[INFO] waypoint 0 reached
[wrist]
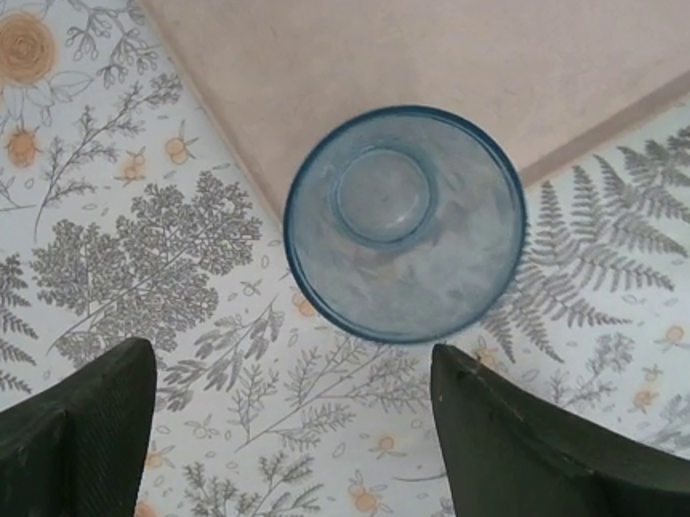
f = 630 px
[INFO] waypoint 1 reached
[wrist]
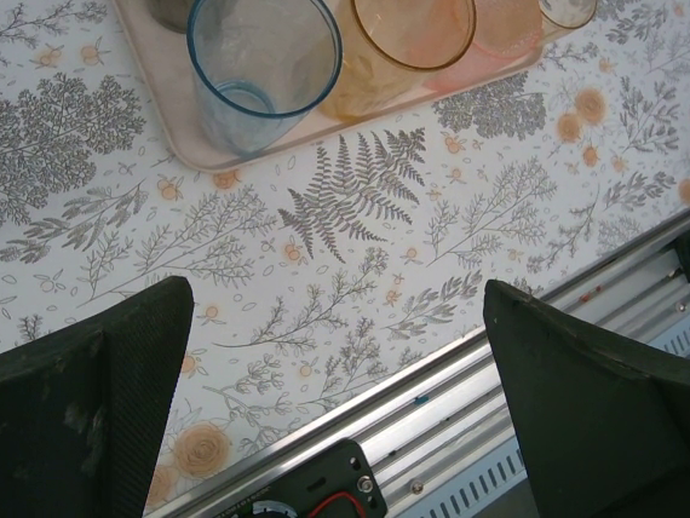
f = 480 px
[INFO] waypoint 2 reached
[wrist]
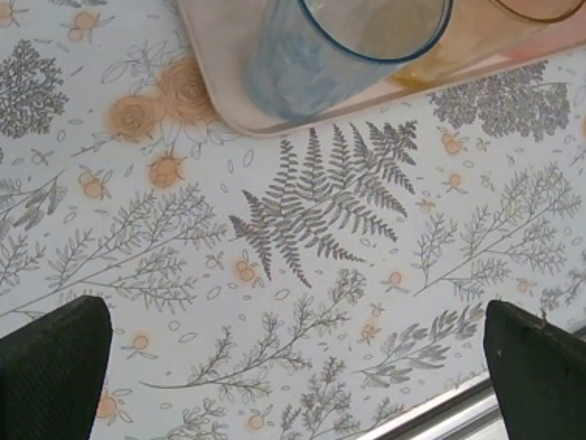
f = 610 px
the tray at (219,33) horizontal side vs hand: left
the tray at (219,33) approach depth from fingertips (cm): 27.9
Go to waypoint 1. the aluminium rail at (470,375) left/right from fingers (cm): 12.3 right
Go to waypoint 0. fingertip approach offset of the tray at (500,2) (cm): 23.8
